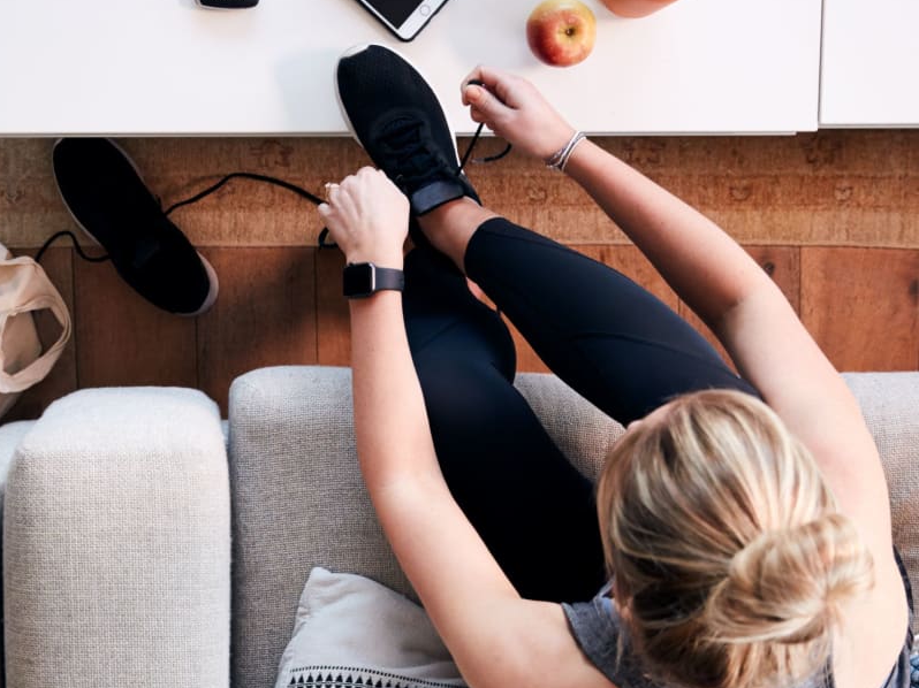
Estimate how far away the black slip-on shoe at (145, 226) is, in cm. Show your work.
Edge pixels: (62, 139), (197, 314)
True size across the line of sight ≈ 34.3 cm
Size in pixels = √((197 - 62)² + (314 - 139)²) = 221 px
Focal length ≈ 900 px
Depth = focal length · true size / size in pixels = 900 · 34.3 / 221 = 139.7 cm
